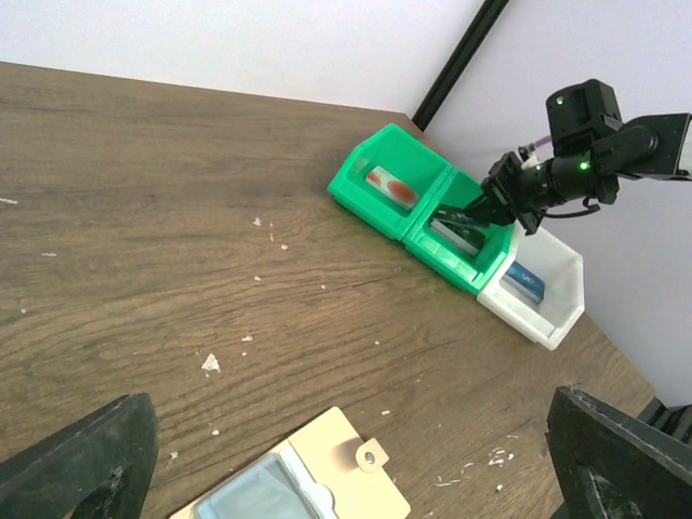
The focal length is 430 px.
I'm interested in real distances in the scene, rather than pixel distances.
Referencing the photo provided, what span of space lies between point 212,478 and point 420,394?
0.218 metres

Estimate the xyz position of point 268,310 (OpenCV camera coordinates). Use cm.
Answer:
(-8.1, 4.7, 42.1)

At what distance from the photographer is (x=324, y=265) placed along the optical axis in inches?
19.69

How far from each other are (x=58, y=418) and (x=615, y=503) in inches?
12.91

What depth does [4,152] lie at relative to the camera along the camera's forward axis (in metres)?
0.407

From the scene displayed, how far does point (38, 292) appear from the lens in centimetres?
33.4

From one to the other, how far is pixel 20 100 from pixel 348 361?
45.8 centimetres

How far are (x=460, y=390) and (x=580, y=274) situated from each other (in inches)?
11.05

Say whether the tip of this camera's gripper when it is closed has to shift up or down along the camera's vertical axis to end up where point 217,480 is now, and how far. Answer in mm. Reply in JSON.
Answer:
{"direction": "down", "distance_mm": 122}

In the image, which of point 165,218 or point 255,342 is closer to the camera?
point 255,342

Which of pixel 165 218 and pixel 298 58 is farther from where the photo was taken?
pixel 298 58

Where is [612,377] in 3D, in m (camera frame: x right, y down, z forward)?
(0.381, 0.167, 0.609)

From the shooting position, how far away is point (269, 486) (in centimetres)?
30.0

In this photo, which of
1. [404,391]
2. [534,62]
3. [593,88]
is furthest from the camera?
[534,62]

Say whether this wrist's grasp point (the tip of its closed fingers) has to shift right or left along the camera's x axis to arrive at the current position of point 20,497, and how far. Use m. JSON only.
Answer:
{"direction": "left", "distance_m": 0.046}

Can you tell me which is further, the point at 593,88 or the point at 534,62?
the point at 534,62

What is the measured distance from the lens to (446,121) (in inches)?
36.91

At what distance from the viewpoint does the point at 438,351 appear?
0.487 m

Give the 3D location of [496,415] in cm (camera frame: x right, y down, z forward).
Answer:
(16.0, 16.7, 46.2)

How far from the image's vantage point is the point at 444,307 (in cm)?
54.5

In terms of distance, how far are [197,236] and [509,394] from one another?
15.56 inches

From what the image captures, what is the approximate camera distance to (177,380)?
0.337 m

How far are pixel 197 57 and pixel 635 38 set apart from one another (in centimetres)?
66.9

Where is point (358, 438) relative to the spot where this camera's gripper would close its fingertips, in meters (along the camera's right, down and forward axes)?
(0.006, 0.118, 0.273)

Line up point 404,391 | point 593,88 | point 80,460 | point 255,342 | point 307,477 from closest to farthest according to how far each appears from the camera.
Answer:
point 80,460, point 307,477, point 255,342, point 404,391, point 593,88

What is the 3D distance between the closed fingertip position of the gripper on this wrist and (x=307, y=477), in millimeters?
267

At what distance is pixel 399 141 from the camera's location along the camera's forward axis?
66.0 centimetres
